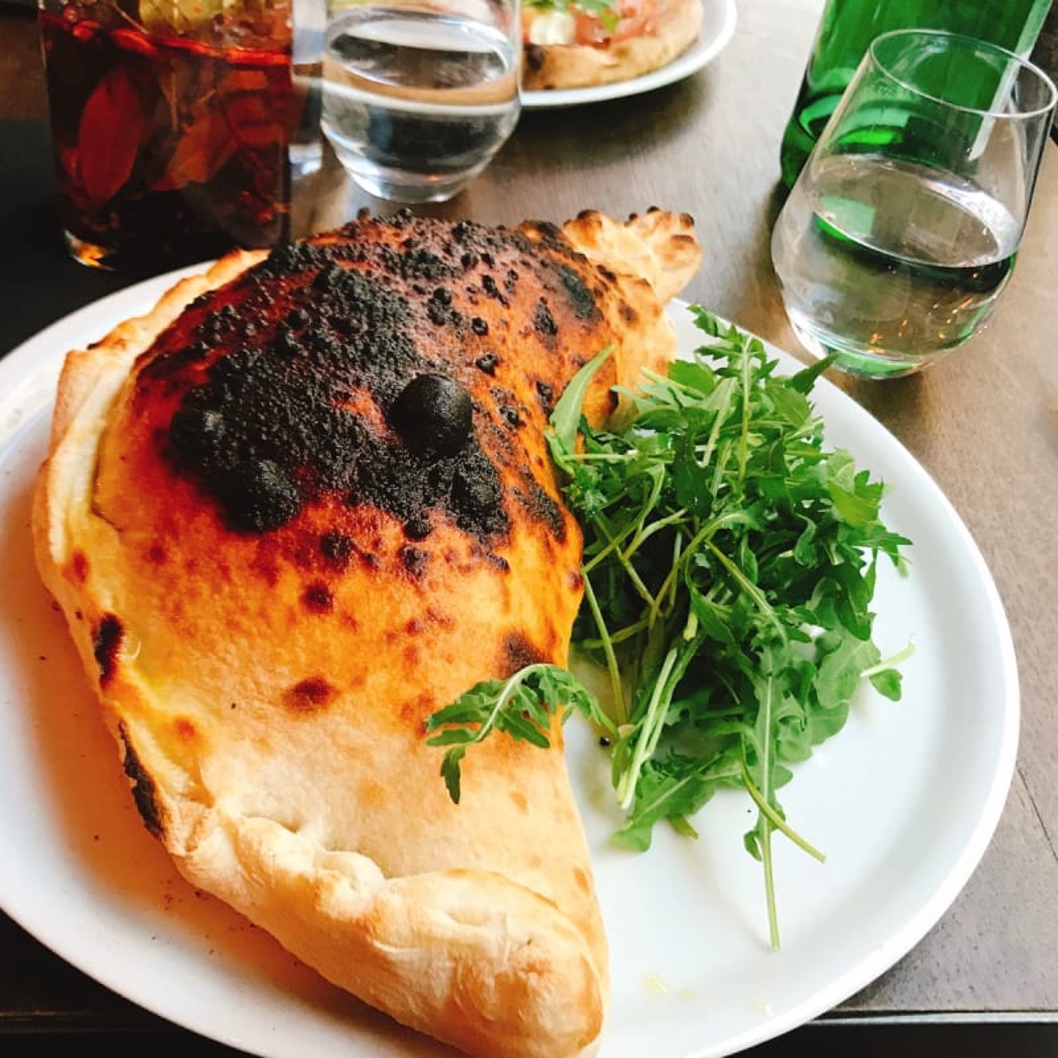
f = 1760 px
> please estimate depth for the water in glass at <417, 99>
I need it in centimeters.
The camera is 69.1 cm from the water in glass at <417, 99>.
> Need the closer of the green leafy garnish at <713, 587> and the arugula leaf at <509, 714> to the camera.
Going with the arugula leaf.
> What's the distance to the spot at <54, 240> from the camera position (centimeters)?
I'd estimate 66.2 cm.
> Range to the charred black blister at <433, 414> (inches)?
Roughly 18.0 in.
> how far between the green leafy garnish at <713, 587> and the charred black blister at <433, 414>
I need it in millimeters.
About 112 mm, straight-line.
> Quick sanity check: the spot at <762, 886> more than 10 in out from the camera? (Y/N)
Y
